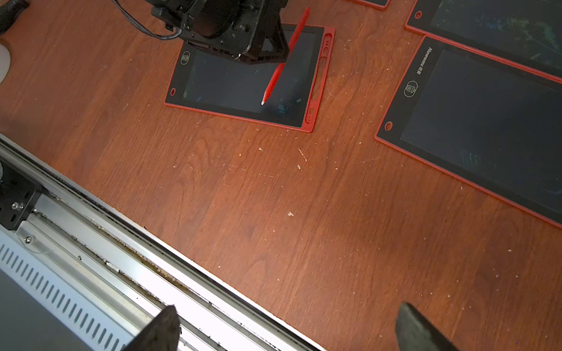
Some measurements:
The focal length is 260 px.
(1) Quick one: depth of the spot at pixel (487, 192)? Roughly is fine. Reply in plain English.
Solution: It's 27 cm away.
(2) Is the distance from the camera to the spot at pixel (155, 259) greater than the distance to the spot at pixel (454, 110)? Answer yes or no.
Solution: Yes
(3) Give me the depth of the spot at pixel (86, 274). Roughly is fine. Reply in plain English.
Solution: Looks like 35 cm.
